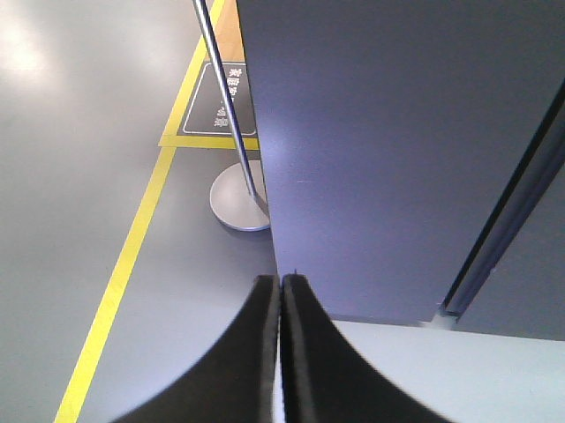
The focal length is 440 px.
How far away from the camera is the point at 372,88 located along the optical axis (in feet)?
1.778

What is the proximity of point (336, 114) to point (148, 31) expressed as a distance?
1.702m

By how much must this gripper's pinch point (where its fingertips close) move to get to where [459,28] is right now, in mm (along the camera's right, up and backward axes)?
(185, 216, -351)

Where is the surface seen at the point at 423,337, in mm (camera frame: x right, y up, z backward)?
(330, -330, -1064)

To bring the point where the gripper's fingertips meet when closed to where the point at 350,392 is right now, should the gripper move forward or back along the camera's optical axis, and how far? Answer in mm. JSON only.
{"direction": "back", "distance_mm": 54}

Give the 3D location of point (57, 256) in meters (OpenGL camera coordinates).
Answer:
(-0.682, -0.162, -1.308)

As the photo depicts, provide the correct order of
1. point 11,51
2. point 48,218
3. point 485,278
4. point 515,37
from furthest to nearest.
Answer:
point 11,51, point 48,218, point 485,278, point 515,37

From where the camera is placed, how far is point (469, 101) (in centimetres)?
54.4

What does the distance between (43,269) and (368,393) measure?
56.25 inches

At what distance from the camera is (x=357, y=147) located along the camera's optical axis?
2.047 feet

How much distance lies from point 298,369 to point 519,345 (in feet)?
3.754

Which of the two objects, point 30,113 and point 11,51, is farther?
point 11,51

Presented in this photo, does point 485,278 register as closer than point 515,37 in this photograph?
No

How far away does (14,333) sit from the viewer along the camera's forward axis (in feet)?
3.870

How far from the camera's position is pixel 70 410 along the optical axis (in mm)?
1044

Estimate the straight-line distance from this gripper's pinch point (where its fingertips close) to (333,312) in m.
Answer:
0.981

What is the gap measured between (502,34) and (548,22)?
0.143ft

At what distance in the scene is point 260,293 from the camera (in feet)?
0.346

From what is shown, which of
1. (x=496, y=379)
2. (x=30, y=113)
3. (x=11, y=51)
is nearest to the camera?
(x=496, y=379)

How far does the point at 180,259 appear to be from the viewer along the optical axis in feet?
4.114

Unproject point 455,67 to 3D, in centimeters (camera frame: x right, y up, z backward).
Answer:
(19.6, 15.6, -50.8)

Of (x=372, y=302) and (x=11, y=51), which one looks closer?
(x=372, y=302)

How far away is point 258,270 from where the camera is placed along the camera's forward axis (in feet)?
3.974

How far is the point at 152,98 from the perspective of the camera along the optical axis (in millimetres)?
1700

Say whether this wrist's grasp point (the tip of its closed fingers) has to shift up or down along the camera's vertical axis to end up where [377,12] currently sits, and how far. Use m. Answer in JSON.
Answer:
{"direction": "up", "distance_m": 0.232}

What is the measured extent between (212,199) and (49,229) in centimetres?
52.3

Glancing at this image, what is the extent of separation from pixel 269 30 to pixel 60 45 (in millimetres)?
1894
